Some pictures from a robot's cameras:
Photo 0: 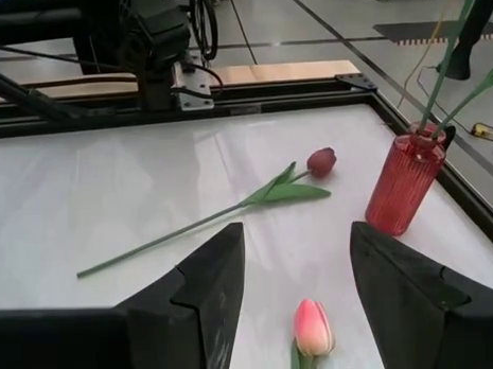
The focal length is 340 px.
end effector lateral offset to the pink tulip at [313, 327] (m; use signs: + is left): -0.029
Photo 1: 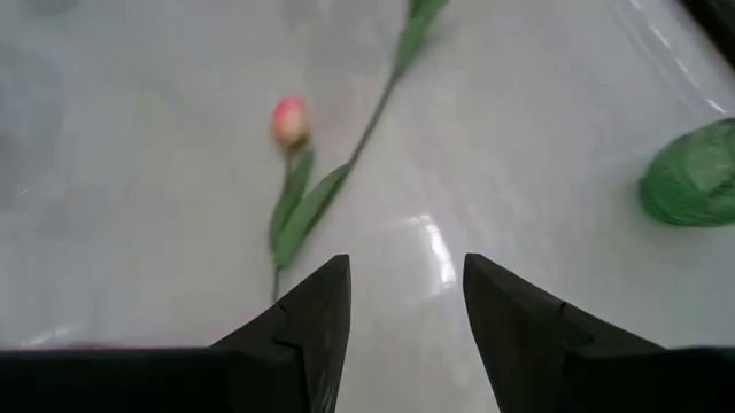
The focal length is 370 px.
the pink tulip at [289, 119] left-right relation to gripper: left
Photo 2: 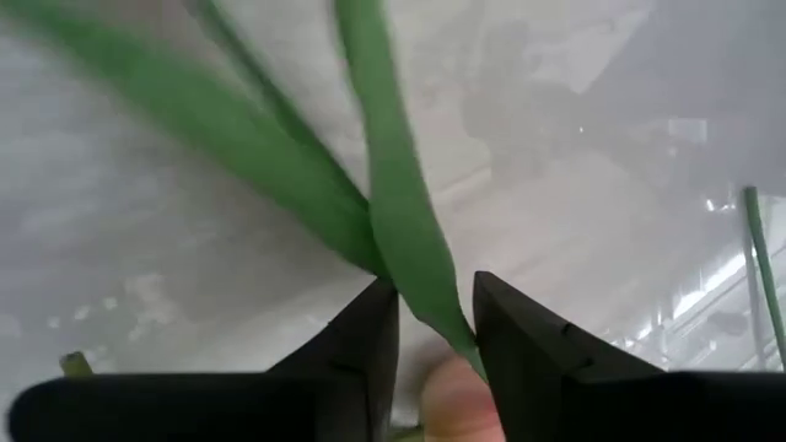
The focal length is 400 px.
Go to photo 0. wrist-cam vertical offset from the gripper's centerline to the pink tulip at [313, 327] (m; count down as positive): 0.155
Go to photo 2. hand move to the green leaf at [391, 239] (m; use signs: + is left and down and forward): [0.013, -0.010, 0.012]
